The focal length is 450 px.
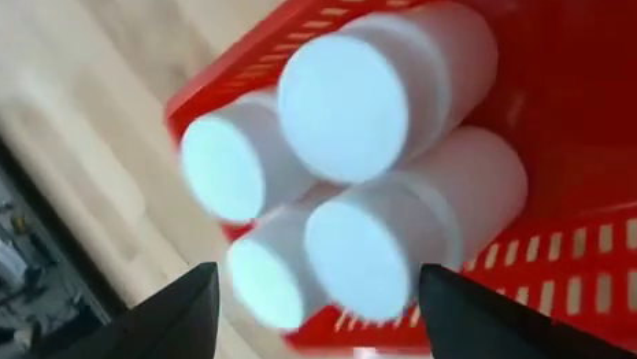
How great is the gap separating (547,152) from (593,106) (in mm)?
19

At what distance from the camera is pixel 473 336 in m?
0.082

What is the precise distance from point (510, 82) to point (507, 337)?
10.1 cm

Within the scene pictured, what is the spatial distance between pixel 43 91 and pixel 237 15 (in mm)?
211

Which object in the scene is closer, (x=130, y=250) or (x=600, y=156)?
(x=600, y=156)

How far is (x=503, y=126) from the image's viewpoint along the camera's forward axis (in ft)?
0.512

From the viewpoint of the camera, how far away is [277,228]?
0.462ft

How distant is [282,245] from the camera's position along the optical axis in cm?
13.6

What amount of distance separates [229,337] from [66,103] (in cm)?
20.7

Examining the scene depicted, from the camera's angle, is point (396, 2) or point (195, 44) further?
point (195, 44)

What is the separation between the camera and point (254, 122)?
12.9 cm

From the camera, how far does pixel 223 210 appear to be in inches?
5.53

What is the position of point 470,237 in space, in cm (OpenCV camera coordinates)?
(4.3, 1.7, 13.0)

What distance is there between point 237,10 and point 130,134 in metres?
0.127

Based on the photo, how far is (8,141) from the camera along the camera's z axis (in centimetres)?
39.3

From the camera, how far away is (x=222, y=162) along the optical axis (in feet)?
0.437

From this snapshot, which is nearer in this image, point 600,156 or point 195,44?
point 600,156

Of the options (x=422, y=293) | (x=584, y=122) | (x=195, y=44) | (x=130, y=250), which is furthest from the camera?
(x=130, y=250)

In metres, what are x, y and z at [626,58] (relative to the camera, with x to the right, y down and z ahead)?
(0.085, -0.033, 0.132)

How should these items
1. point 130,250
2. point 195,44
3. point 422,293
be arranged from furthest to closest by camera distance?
point 130,250
point 195,44
point 422,293

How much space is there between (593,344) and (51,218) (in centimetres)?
43.5

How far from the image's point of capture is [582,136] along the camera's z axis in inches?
5.70

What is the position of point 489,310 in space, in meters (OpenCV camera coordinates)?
(0.030, 0.023, 0.080)
